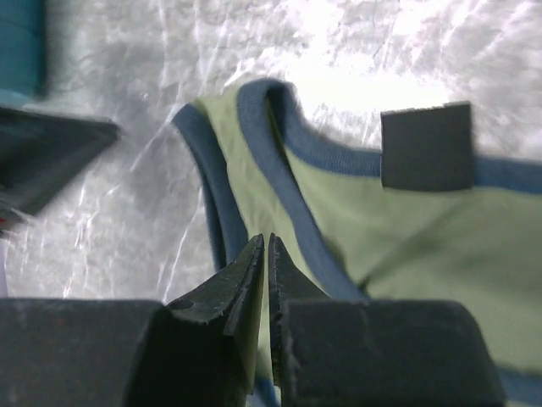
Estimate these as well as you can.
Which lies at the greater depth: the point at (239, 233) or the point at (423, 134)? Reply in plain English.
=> Probably the point at (239, 233).
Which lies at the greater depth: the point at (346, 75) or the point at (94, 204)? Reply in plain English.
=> Probably the point at (94, 204).
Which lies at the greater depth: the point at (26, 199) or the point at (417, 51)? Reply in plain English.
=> Probably the point at (26, 199).
